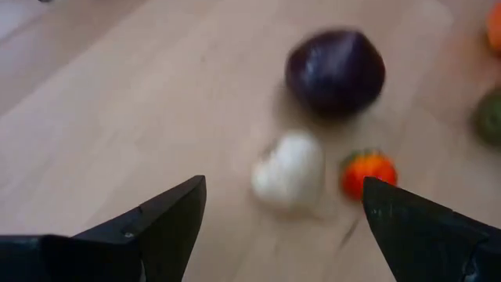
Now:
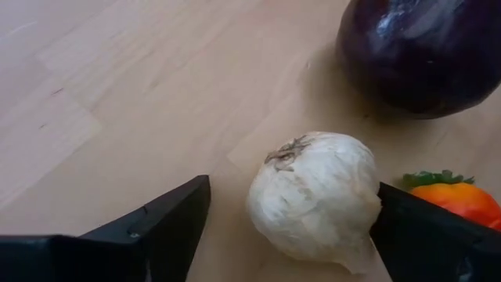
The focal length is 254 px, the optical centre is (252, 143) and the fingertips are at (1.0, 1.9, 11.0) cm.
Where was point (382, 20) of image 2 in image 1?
[307, 67]
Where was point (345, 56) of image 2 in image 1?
[290, 89]
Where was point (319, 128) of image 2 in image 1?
[284, 134]
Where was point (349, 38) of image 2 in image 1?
[290, 79]
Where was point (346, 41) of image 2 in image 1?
[288, 81]
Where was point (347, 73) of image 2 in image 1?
[294, 98]
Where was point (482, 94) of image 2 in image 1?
[374, 96]
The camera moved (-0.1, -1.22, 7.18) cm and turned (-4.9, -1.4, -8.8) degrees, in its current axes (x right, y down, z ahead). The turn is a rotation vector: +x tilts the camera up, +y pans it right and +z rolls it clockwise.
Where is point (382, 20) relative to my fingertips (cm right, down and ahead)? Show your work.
Match in image 1: (307, 67)
Lens distortion: small
Without the rotation = (307, 67) rotated by (4.9, 1.4, 8.8) degrees = (328, 52)
Parallax in x = 328 - 382 = -54 px
Pixels from centre = 328 - 252 = 76 px
Depth = (focal length * move right - pixels from centre * move ahead) / parallax = (254 * (-0.1) - 76 * 7.18) / (-54) = (-25.4 - 545.68) / (-54) = -571.08 / (-54) = 10.6 cm
Right of the camera = (x - centre x) * depth / focal length = (382 - 252) * 10.6 / 254 = 5.4 cm
Down from the camera = (y - centre y) * depth / focal length = (20 - 143) * 10.6 / 254 = -5.1 cm
Offset = (right, down, depth) - fingertips = (5.4, -5.1, 10.6) - (1.0, 1.9, 11.0) = (4.4, -7.0, -0.4) cm
Between the fingers? no
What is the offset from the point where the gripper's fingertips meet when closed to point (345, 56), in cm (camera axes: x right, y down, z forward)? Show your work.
Match in image 1: (290, 89)
Lens distortion: small
Without the rotation = (290, 89) rotated by (4.9, 1.4, 8.8) degrees = (307, 73)
Parallax in x = 307 - 345 = -38 px
Pixels from centre = 307 - 252 = 55 px
Depth = (focal length * move right - pixels from centre * move ahead) / parallax = (254 * (-0.1) - 55 * 7.18) / (-38) = (-25.4 - 394.9) / (-38) = -420.3 / (-38) = 11.1 cm
Right of the camera = (x - centre x) * depth / focal length = (345 - 252) * 11.1 / 254 = 4.1 cm
Down from the camera = (y - centre y) * depth / focal length = (56 - 143) * 11.1 / 254 = -3.8 cm
Offset = (right, down, depth) - fingertips = (4.1, -3.8, 11.1) - (1.0, 1.9, 11.0) = (3.1, -5.7, 0.1) cm
Between the fingers? no
